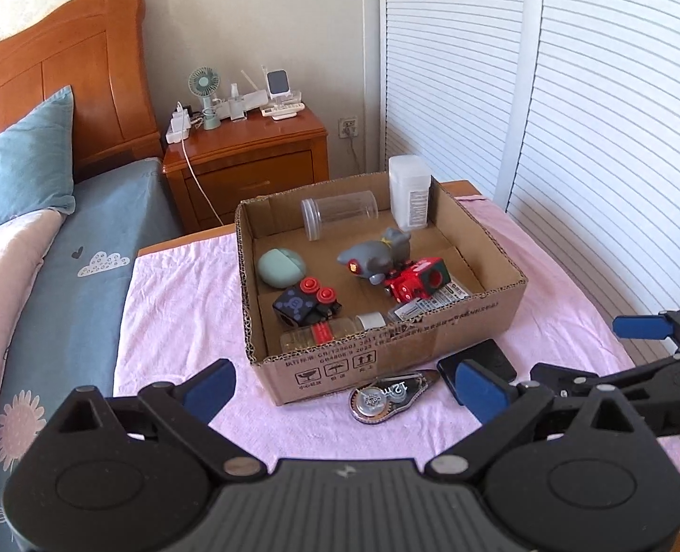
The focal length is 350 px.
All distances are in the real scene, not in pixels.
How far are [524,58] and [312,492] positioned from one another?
2.470ft

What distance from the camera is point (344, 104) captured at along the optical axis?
1.30 m

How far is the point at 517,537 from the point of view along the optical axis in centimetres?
3.8

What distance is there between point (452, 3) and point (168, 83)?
3.096ft

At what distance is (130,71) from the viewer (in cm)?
78.8

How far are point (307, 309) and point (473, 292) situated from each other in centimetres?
18.2

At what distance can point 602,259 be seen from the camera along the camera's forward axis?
500 mm

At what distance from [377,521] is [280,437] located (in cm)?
26.6

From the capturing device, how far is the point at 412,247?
0.43 meters

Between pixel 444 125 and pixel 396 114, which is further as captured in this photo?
pixel 396 114

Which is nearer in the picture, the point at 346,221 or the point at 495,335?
the point at 495,335

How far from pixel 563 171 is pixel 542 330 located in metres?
0.38

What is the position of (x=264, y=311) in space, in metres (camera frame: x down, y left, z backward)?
(0.037, 0.079, -0.363)

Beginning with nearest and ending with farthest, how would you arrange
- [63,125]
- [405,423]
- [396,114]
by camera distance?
[405,423], [63,125], [396,114]

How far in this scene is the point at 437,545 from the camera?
0.04 metres

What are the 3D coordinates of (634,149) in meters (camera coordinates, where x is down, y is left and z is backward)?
(-0.197, -0.452, -0.370)

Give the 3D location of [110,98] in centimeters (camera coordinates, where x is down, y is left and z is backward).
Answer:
(-54.9, 70.9, -80.9)

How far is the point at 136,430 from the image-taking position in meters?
0.08

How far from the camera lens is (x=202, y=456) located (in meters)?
0.06

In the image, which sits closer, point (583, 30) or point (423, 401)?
point (423, 401)

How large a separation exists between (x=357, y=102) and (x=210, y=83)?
62.0 centimetres

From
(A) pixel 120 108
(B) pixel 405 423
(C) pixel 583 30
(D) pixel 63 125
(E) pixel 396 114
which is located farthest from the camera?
(E) pixel 396 114

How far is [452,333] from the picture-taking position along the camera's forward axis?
0.986ft
